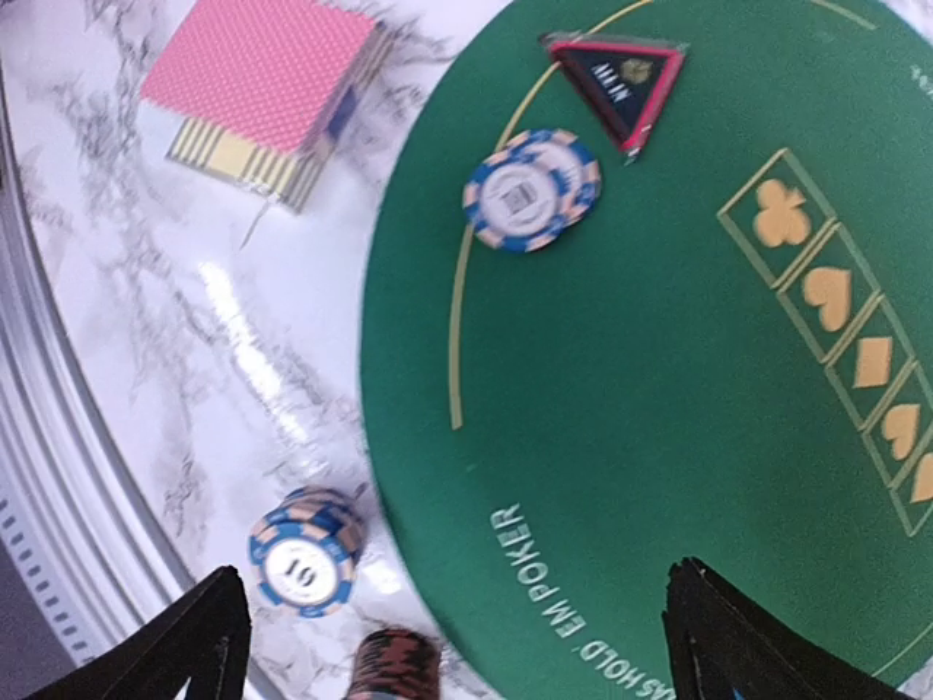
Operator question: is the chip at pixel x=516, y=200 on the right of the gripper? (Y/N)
Y.
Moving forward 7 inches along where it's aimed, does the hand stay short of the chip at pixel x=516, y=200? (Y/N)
N.
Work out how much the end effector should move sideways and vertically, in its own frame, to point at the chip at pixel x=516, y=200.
Right by 0.9 inches and up by 2.2 inches.
